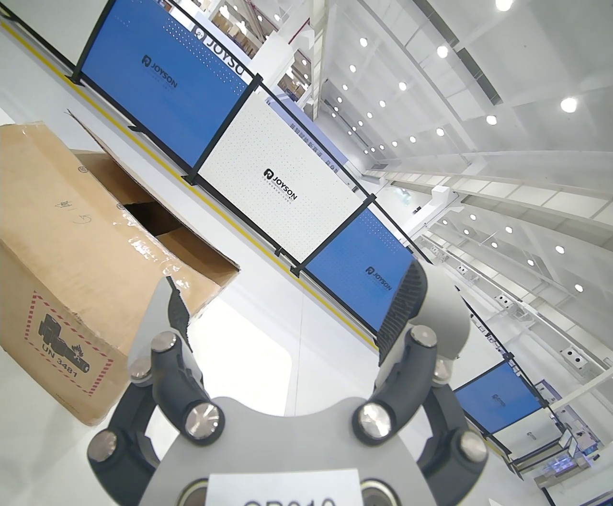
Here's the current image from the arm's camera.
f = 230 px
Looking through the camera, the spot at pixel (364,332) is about 2.78 m away.
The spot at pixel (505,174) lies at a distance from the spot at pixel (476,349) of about 4.72 m.
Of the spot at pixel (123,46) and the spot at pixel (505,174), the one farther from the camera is the spot at pixel (505,174).
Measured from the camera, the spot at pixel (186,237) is 0.38 m away.
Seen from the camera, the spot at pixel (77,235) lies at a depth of 0.23 m.
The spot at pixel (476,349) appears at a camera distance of 2.77 m.
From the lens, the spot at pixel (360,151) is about 6.56 m away.
